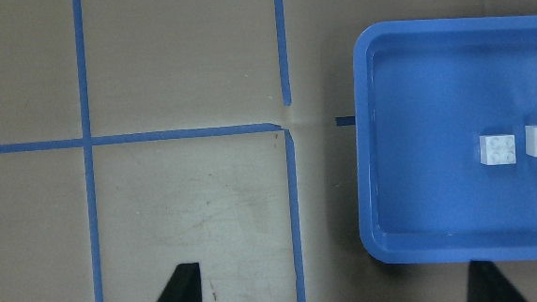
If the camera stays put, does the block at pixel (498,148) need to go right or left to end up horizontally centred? left
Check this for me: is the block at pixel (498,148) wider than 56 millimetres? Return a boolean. False
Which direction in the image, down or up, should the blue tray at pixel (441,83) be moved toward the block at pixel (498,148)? down
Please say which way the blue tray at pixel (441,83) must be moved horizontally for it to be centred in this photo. left
